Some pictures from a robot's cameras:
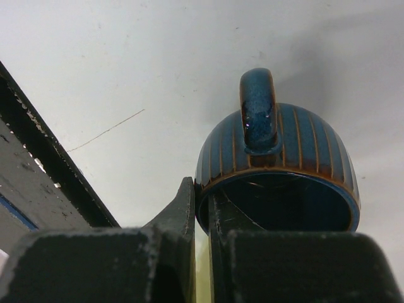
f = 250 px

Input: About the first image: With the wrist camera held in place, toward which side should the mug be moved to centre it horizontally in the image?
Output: left
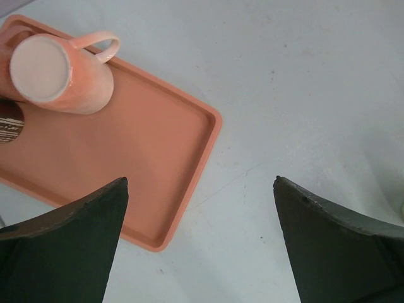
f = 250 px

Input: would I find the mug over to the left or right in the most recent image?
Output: left
